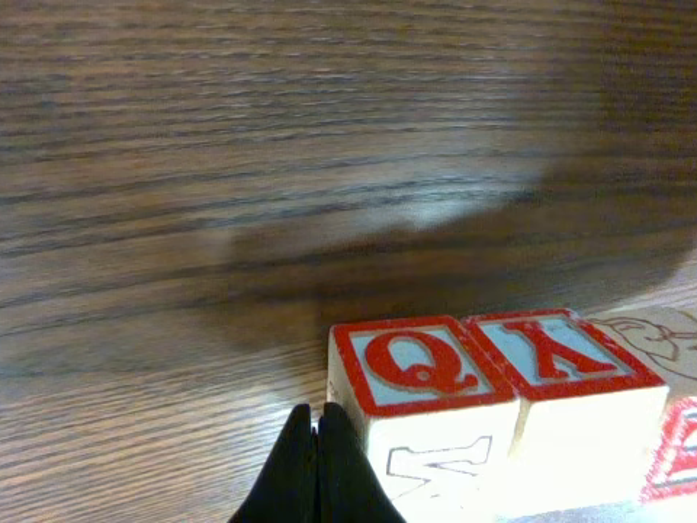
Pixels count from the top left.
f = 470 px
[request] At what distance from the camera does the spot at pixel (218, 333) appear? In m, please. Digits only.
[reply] 0.094
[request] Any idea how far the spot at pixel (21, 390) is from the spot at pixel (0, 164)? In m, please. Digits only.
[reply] 0.040
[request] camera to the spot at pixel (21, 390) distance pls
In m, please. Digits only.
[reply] 0.080
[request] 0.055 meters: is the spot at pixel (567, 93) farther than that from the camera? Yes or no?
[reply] Yes
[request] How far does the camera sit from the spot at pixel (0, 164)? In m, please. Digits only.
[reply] 0.067
